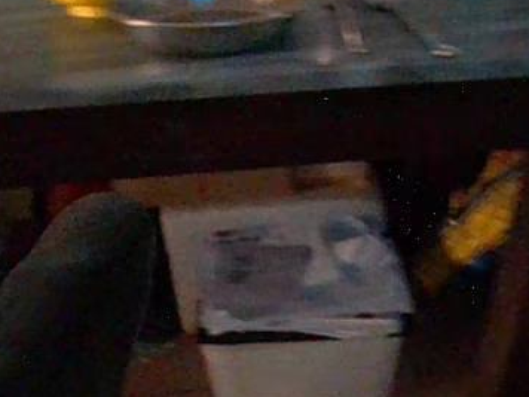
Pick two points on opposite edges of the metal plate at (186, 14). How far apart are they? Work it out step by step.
Physical size ≈ 14.0 cm
Edge pixels: (112, 14), (293, 14)
Size in the image = 293 - 112 = 181 px
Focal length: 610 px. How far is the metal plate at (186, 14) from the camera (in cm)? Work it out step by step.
Depth = focal length * physical size / size in the image = 610 * 14.0 / 181 = 47.2 cm
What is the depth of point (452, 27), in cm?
48.7
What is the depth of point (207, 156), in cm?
45.1
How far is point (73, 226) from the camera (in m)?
0.085
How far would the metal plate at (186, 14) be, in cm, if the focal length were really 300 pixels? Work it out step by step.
Depth = focal length * physical size / size in the image = 300 * 14.0 / 181 = 23.2 cm
